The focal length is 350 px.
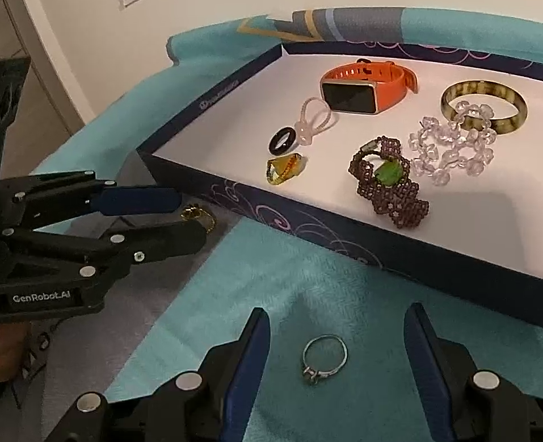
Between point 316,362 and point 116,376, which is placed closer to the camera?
point 316,362

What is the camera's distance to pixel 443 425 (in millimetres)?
62

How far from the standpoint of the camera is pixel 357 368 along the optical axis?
0.123 m

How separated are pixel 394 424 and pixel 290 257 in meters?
0.095

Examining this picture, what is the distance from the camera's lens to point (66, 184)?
0.193m

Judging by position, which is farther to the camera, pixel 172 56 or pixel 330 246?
pixel 172 56

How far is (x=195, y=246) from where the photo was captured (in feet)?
0.603

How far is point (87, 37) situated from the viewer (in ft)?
2.796

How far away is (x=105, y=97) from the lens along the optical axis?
3.493 ft

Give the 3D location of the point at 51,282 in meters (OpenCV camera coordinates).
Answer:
(-0.089, 0.023, 0.117)

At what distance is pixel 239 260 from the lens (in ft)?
0.604

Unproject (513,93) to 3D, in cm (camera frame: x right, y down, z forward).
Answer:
(16.6, -9.3, 18.9)

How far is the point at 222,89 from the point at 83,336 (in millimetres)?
228

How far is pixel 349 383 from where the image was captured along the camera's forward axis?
0.394 feet

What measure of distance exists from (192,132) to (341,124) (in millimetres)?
123

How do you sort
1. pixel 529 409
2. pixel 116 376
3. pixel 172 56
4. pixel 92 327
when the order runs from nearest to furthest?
pixel 529 409
pixel 116 376
pixel 92 327
pixel 172 56

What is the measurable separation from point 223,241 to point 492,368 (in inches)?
5.94

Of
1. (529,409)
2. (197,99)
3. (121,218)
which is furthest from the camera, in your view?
(197,99)

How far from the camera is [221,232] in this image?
0.673ft

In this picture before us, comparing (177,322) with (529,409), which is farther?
(177,322)

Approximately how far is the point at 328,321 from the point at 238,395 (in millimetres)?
71

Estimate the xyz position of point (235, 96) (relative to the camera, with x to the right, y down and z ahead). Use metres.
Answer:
(-0.036, -0.111, 0.301)
